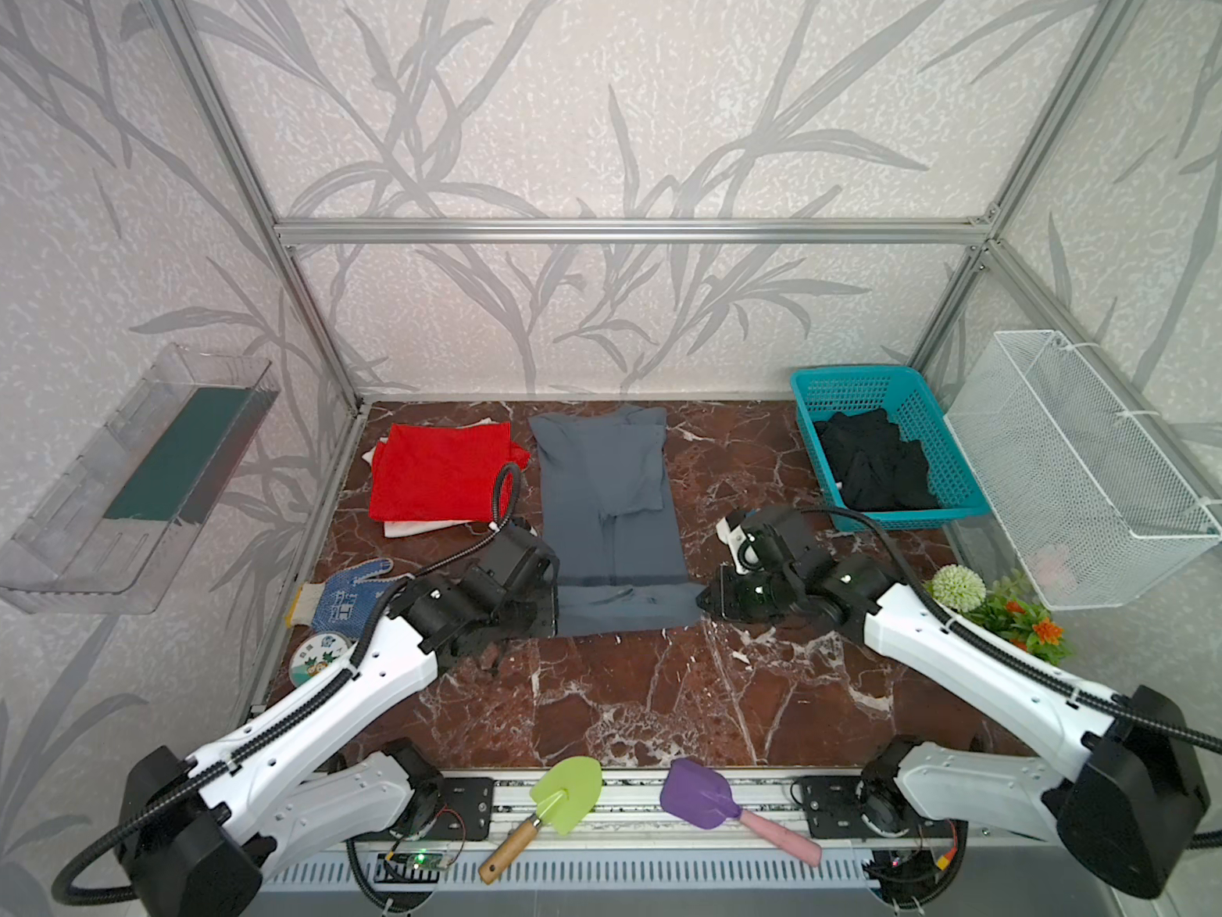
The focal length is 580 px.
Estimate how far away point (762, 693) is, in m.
0.854
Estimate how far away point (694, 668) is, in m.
0.875
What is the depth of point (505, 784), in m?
0.781
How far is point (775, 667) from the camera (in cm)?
87.5
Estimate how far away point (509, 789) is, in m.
0.776
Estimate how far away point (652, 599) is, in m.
0.792
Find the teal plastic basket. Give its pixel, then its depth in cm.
(916, 410), 111.5 cm
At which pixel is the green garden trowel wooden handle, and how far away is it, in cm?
(568, 790), 76.2 cm
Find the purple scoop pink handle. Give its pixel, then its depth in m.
(700, 794), 0.746 m
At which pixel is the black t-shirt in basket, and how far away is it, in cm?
(869, 459), 106.7 cm
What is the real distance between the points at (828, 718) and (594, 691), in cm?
34.1
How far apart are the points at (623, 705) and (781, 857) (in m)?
0.266
